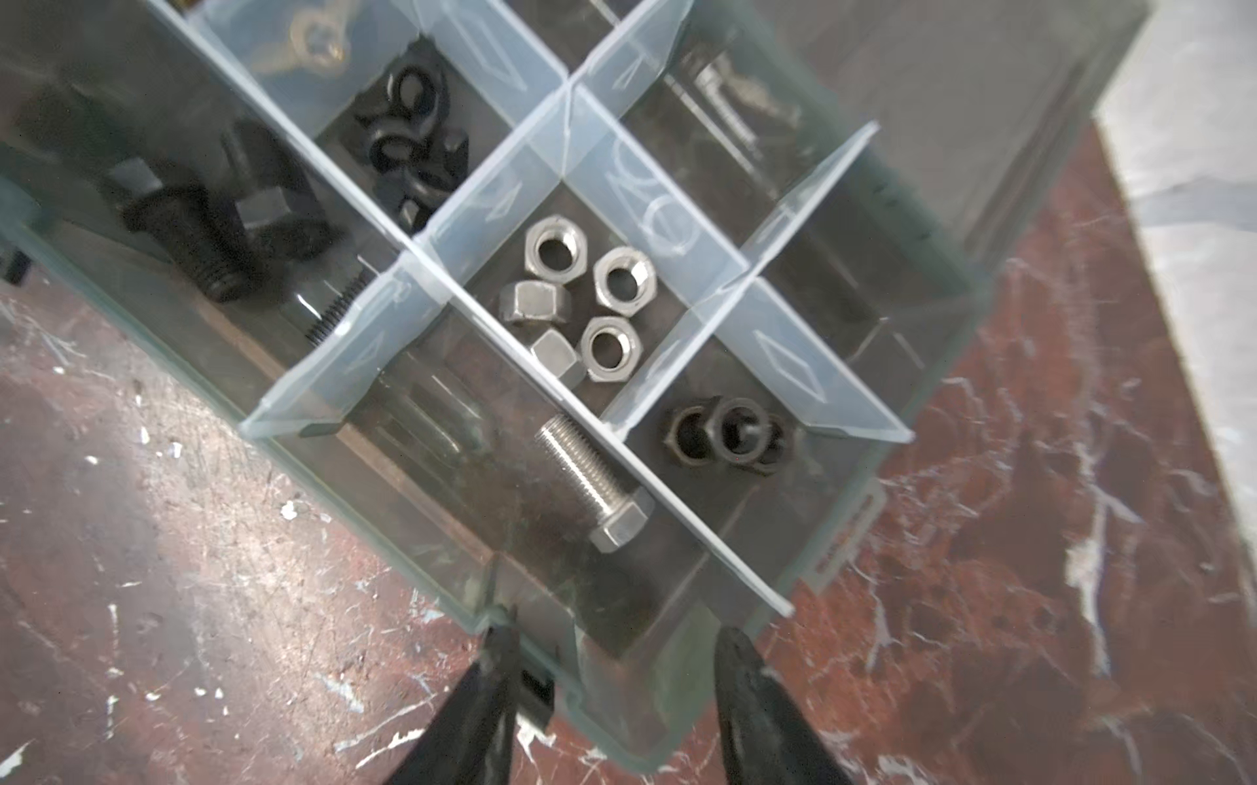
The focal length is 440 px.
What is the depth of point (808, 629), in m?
0.198
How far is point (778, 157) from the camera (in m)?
0.180
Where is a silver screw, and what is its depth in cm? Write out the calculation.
Location: (622, 511)
Endpoints: (536, 437), (636, 534)
Size in pixels = sqrt((636 - 536)**2 + (534 - 437)**2) = 139 px
True size ~ 5.3 cm
Distance = focal length * true size / size in pixels = 440 * 5.3 / 139 = 16.8 cm
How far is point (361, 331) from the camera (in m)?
0.127
